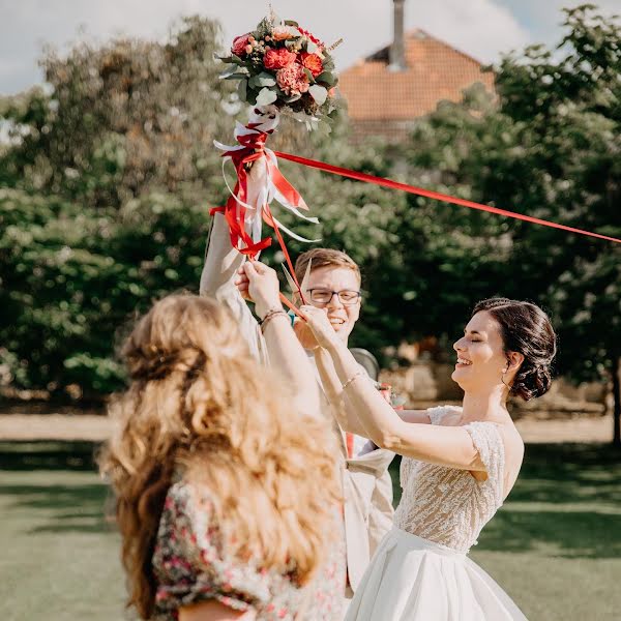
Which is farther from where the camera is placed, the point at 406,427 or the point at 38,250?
the point at 38,250

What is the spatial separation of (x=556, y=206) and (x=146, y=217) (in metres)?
6.49

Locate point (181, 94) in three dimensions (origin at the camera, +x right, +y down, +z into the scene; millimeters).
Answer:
(-2225, -3727, 16359)

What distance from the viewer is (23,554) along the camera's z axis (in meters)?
8.75

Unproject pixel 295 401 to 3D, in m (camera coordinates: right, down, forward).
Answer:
(-0.04, 0.23, 2.38)

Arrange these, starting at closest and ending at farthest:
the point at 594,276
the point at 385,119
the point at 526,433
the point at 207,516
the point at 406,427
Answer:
the point at 207,516 < the point at 406,427 < the point at 594,276 < the point at 526,433 < the point at 385,119

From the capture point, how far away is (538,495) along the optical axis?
12398 millimetres

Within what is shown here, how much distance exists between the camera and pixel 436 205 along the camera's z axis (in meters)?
15.7

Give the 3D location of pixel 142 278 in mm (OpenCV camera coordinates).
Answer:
(-2676, -502, 15070)

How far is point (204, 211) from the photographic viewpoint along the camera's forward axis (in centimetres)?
1486

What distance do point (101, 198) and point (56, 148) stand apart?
48.6 inches

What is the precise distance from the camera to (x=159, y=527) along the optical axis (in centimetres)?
188

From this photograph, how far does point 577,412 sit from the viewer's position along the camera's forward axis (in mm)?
22828

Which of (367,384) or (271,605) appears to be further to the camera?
(367,384)

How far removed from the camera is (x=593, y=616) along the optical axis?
6.80 m

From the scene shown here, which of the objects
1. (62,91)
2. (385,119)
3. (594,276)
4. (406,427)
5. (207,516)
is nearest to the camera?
(207,516)

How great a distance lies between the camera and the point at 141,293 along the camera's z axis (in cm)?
1485

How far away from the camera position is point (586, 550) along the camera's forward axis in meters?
9.05

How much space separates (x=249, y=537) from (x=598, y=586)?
6563mm

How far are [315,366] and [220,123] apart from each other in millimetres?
13821

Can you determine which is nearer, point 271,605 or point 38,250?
point 271,605

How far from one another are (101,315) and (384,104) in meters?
20.1

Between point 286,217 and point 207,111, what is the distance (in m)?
3.23
